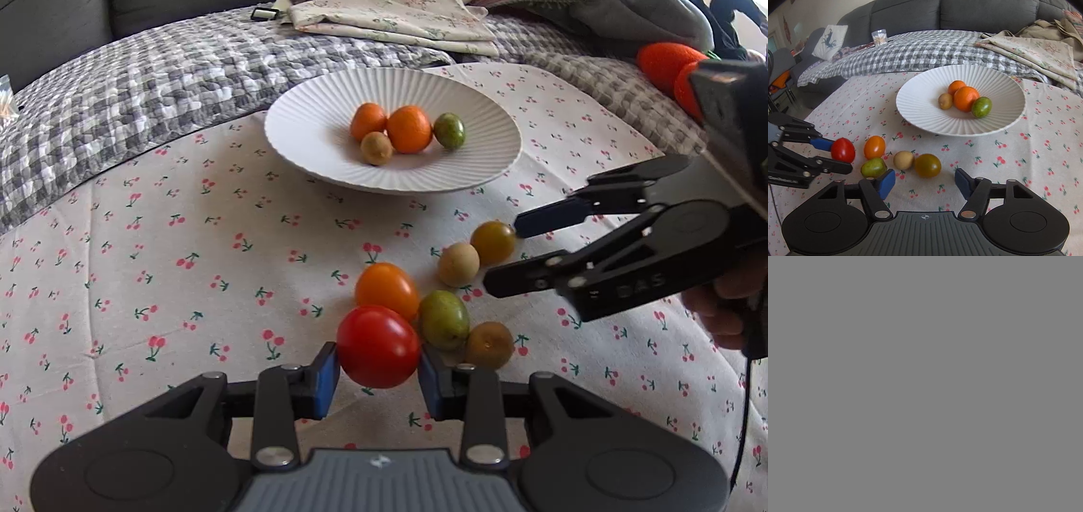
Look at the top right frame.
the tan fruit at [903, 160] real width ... 2.6 cm.
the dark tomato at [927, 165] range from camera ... 16.3 cm.
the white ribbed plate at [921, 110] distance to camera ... 23.0 cm.
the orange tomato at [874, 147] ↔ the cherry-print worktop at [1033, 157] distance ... 21.9 cm.
